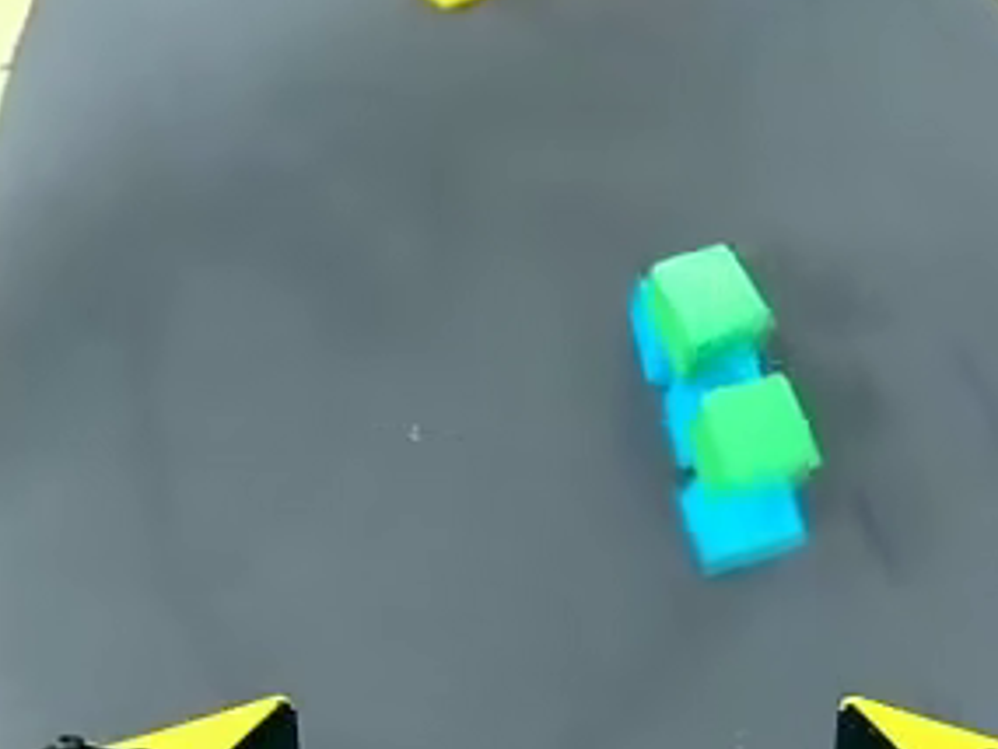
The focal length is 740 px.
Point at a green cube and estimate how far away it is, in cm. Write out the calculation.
Location: (754, 439)
Opposite edges: (742, 381), (762, 484)
Span in the image = sqrt((762 - 742)**2 + (484 - 381)**2) = 105 px
True span ~ 3.2 cm
Depth = focal length * true span / span in the image = 740 * 3.2 / 105 = 22.6 cm
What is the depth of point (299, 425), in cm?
26.8
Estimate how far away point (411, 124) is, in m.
0.317
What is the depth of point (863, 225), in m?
0.320
